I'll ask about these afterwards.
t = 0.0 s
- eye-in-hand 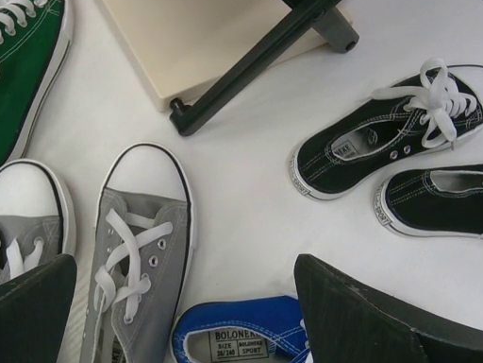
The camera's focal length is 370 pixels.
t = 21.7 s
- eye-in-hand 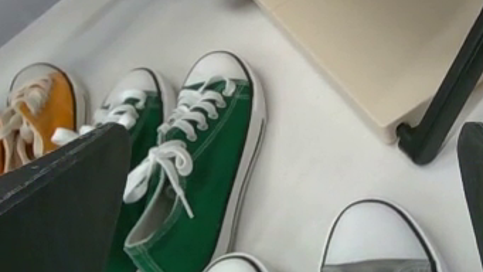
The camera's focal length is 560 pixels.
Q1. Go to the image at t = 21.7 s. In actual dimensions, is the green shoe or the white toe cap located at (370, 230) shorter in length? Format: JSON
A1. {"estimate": "white toe cap"}

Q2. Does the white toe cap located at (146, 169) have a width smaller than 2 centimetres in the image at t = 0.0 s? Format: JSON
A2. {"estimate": false}

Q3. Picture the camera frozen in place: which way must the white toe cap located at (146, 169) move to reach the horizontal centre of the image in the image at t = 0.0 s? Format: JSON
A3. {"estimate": "right"}

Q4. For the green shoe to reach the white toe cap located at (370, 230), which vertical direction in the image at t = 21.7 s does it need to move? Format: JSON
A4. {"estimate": "down"}

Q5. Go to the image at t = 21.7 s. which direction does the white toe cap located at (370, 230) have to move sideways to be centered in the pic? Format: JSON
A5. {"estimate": "left"}

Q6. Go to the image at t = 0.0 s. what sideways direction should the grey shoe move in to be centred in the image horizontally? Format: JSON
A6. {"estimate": "right"}

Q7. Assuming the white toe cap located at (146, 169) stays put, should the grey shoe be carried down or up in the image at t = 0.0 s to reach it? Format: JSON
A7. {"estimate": "up"}

